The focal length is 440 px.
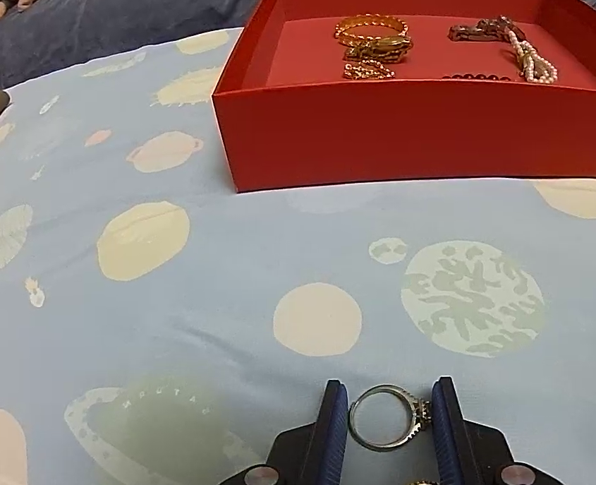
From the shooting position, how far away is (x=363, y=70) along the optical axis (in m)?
0.262

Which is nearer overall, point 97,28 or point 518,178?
point 518,178

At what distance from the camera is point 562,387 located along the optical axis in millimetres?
114

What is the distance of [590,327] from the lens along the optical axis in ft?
0.415

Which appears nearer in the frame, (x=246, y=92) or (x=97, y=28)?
(x=246, y=92)

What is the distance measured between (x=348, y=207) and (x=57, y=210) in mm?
156

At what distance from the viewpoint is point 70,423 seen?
12.9cm

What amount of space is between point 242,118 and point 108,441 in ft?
0.413

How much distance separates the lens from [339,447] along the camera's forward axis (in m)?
0.099

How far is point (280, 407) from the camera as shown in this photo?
0.411 ft

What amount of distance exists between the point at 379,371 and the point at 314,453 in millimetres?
52

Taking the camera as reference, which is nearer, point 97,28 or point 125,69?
point 125,69

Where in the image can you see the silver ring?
(386, 418)

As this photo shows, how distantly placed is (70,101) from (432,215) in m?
0.298

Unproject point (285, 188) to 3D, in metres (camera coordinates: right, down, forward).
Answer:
(-0.006, -0.024, 0.194)

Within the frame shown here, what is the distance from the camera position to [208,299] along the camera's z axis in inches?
6.19

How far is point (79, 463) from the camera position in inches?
4.69

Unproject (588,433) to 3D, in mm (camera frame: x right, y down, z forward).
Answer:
(86, 58, 102)
